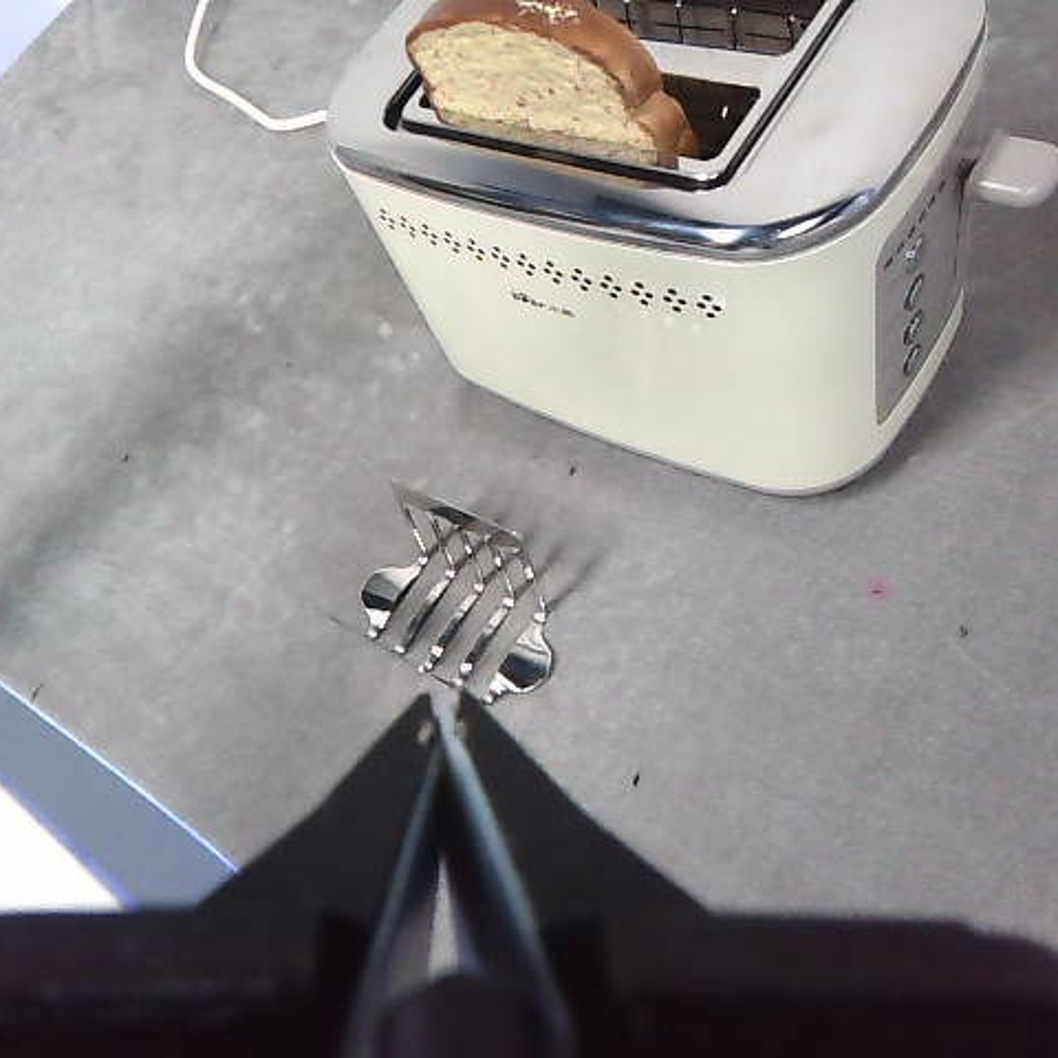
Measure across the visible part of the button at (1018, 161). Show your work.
True size ≈ 2.5 cm
Opposite edges: (1011, 205), (1022, 137)
Apparent size = √((1022 − 1011)² + (205 − 137)²) = 69 px
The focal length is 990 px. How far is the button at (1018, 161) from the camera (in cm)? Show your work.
Distance = focal length × true size ÷ apparent size = 990 × 2.5 ÷ 69 = 35.9 cm
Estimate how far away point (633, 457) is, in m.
0.51
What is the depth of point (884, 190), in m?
0.32
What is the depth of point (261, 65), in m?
0.80
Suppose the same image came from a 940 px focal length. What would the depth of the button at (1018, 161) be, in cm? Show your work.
Distance = focal length × true size ÷ apparent size = 940 × 2.5 ÷ 69 = 34.1 cm
